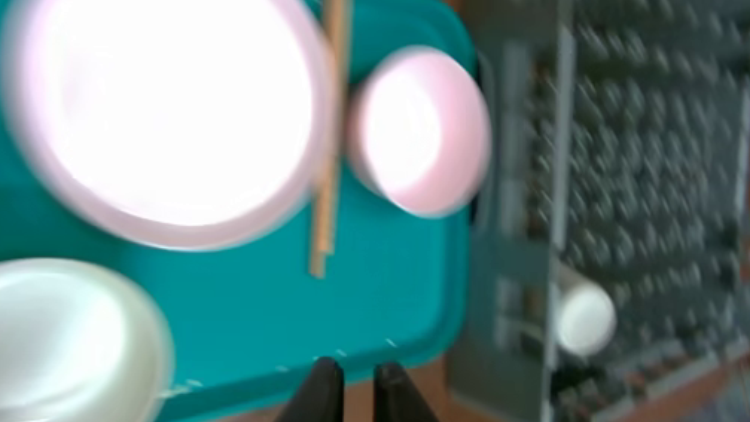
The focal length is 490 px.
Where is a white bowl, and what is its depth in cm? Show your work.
Position in the image: (165, 72)
Endpoints: (3, 95), (332, 95)
Size in the image = 332 - 3 = 329 px
Actual size ~ 18.9 cm
Depth = focal length * actual size / size in the image = 490 * 18.9 / 329 = 28.1 cm
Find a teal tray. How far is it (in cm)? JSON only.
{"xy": [258, 318], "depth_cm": 34.2}
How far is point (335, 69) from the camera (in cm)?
34.2
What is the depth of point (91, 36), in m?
0.266
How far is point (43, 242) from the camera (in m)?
0.266
